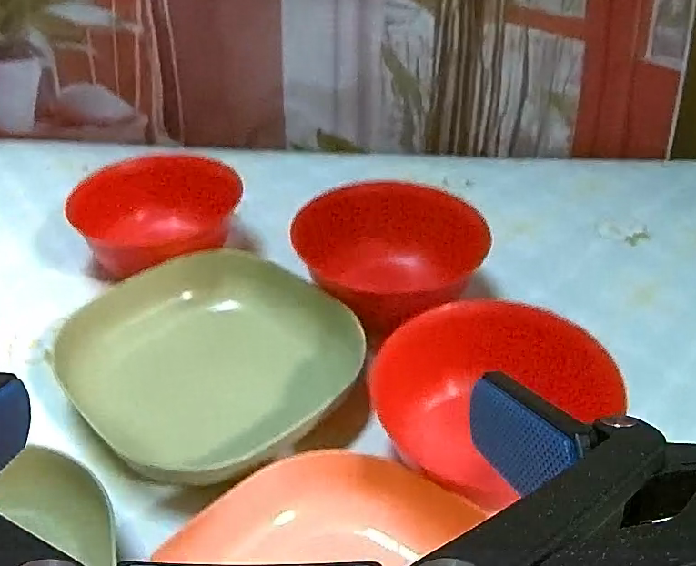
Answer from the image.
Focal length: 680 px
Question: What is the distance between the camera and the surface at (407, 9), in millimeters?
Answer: It's roughly 585 millimeters from the lens.

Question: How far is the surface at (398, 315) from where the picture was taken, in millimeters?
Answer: Roughly 374 millimeters.

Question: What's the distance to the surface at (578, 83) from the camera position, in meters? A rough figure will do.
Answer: 0.60 meters or so.

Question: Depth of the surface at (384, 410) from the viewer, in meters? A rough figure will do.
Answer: The depth is 0.29 meters.

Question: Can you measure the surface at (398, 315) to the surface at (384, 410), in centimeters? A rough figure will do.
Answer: 9 centimeters

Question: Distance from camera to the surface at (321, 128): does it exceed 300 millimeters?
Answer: Yes.

